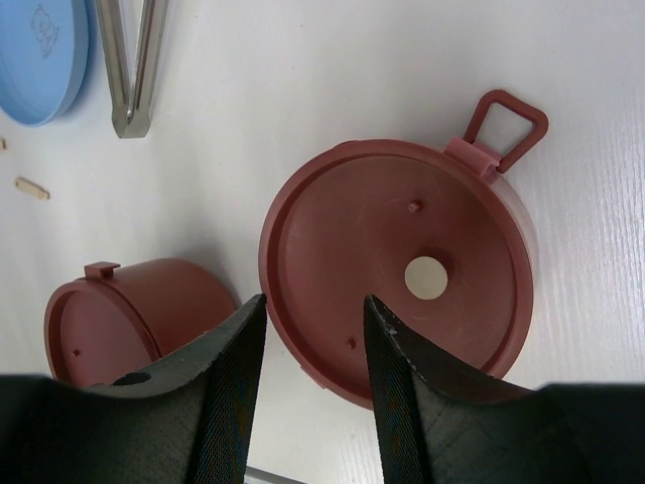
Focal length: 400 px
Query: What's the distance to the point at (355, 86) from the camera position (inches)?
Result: I'd estimate 10.2 inches.
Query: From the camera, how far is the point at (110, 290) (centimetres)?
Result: Maybe 27.6 centimetres.
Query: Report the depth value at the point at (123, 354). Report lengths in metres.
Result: The camera is 0.292 metres from the point at (123, 354).
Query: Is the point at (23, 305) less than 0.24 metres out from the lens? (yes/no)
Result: No
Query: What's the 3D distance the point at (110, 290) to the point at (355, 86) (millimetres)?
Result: Roughly 219 millimetres.
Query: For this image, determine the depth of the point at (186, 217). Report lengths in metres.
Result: 0.361 metres.
